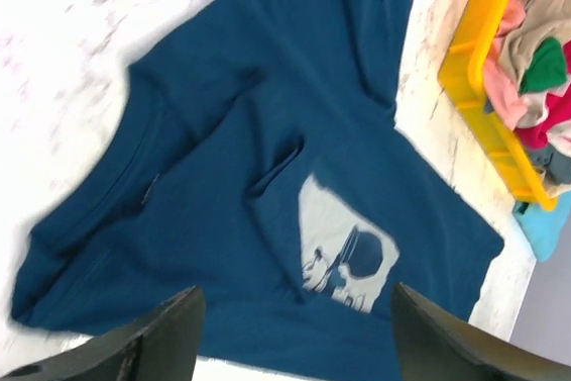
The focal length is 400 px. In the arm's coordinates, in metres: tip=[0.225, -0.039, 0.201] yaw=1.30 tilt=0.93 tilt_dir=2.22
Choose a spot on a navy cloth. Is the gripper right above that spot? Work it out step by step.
Navy cloth: pixel (256, 179)
Spot straight below the gripper: (136, 232)
Error right in the picture ≈ 0.106 m
Error up in the picture ≈ 0.037 m
Picture right, in the arm's axes = (cos(yaw), sin(yaw)) = (cos(1.30), sin(1.30)) = (0.267, 0.964)
Picture up, in the arm's axes = (-sin(yaw), cos(yaw)) = (-0.964, 0.267)
Move = error right × picture right + error up × picture up = 0.106 × (0.267, 0.964) + 0.037 × (-0.964, 0.267) = (-0.007, 0.112) m
Target = tip + move = (0.225, -0.039) + (-0.007, 0.112) = (0.218, 0.073) m
Distance to move = √((-0.007)² + 0.112²) = 0.112 m
Lined up (within 0.02 m)? 0.112 ≥ 0.02, so no
